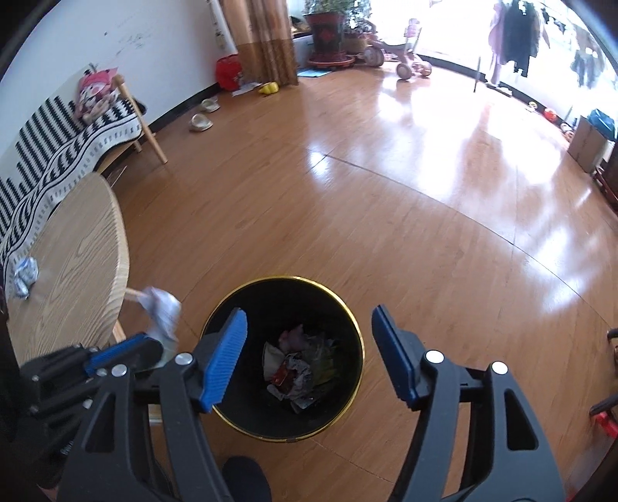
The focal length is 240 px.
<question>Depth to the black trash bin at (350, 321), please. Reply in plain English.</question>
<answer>The distance between the lens and the black trash bin at (350, 321) is 31.1 cm.</answer>
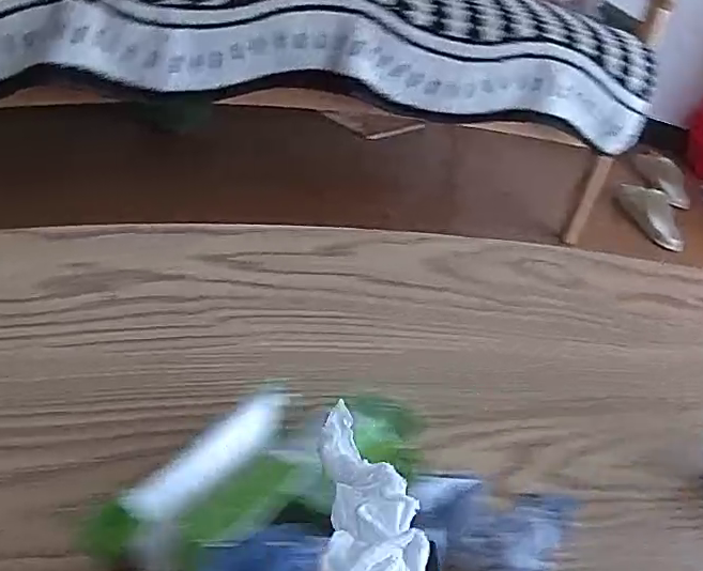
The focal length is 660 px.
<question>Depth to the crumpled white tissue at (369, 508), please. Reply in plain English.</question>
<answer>The distance between the lens and the crumpled white tissue at (369, 508) is 11.2 cm.</answer>
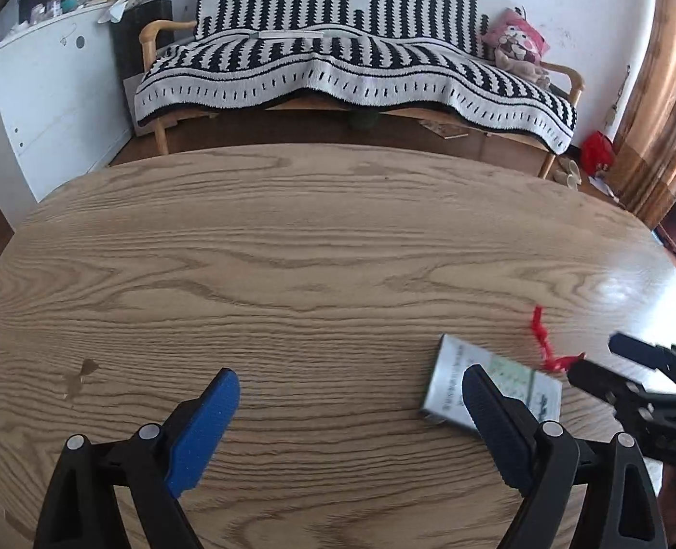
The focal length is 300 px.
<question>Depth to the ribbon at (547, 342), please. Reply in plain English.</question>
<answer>The distance between the lens and the ribbon at (547, 342) is 18.9 cm.</answer>
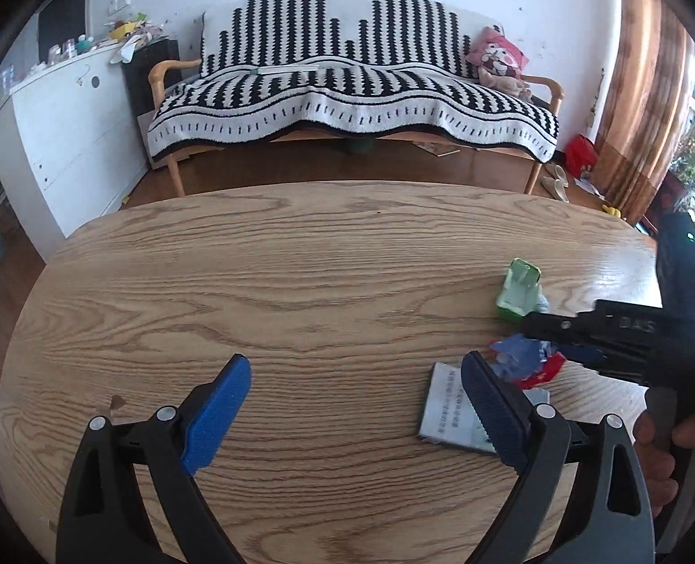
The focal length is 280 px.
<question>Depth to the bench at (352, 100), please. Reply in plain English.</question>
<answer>The distance between the lens and the bench at (352, 100) is 74.7 cm.</answer>
